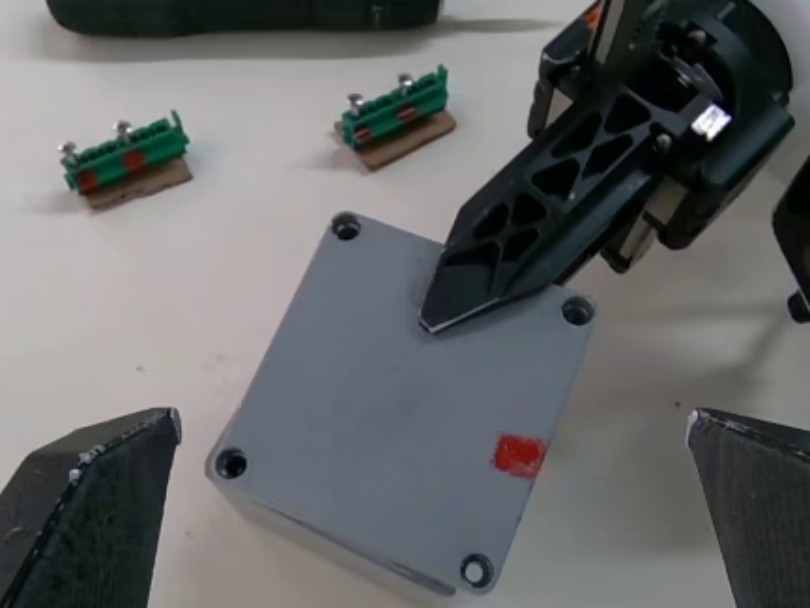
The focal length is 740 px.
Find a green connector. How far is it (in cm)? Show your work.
Location: (371, 120)
Edge pixels: (341, 135), (445, 84)
Size in the image = √((445 − 341)² + (135 − 84)²) = 116 px
Physical size ≈ 4.5 cm
Depth = focal length × physical size / size in the image = 740 × 4.5 / 116 = 28.7 cm
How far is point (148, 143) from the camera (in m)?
0.28
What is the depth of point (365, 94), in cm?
31.3
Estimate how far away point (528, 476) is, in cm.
17.1
